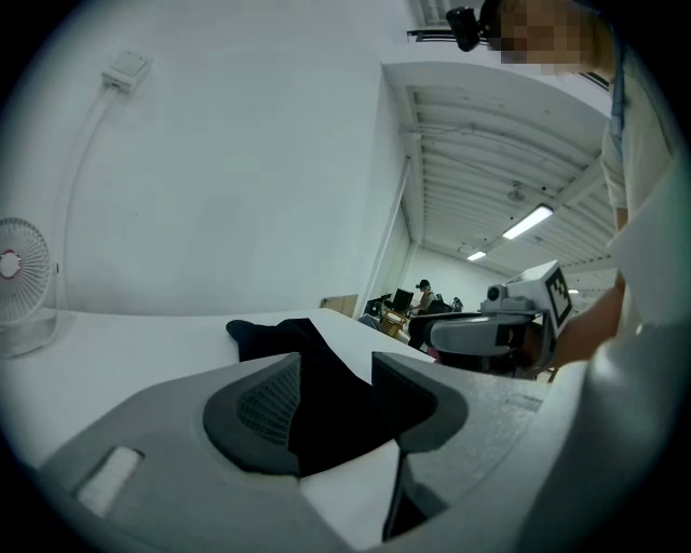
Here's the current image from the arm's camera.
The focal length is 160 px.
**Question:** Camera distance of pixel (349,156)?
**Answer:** The camera is 78.0 cm from pixel (349,156).

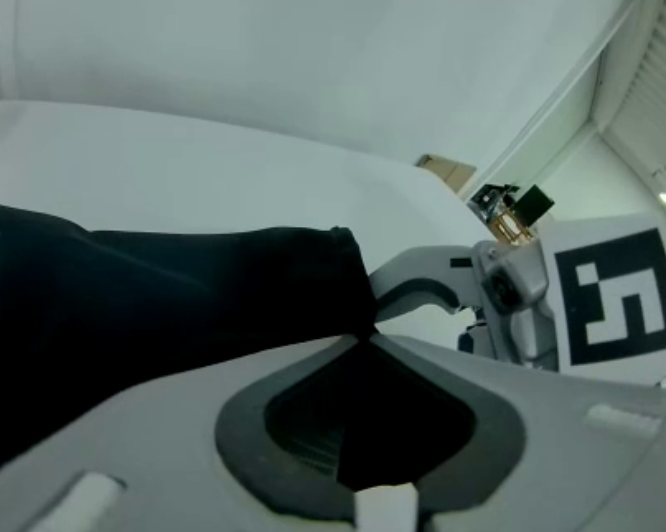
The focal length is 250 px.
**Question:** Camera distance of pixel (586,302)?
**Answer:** The camera is 7.6 cm from pixel (586,302).

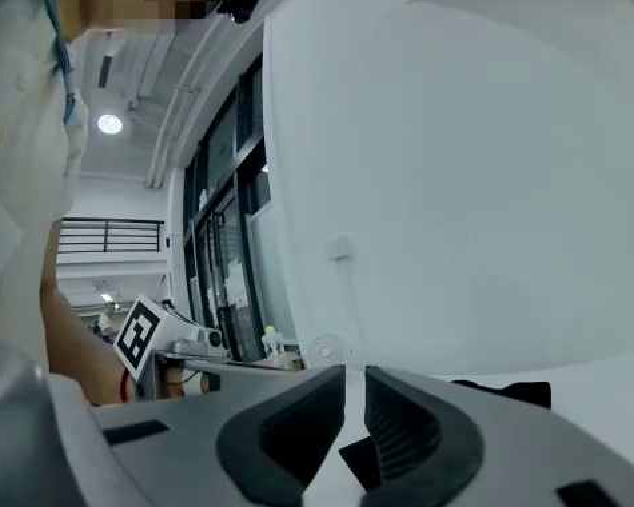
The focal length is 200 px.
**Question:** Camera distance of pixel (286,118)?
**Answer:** The camera is 116.3 cm from pixel (286,118).

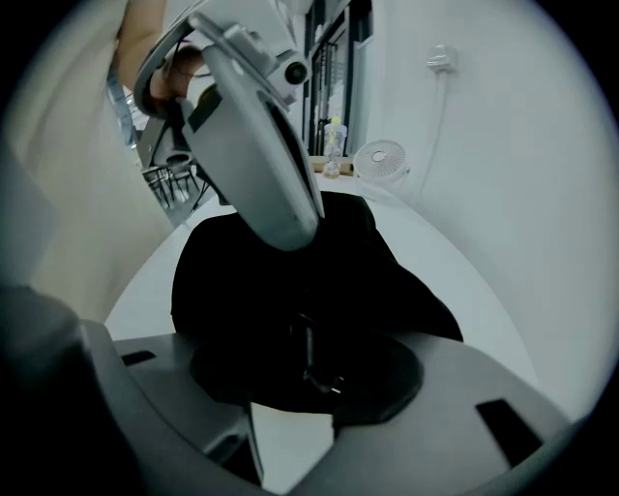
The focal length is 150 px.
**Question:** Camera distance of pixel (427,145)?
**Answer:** The camera is 34.0 cm from pixel (427,145).

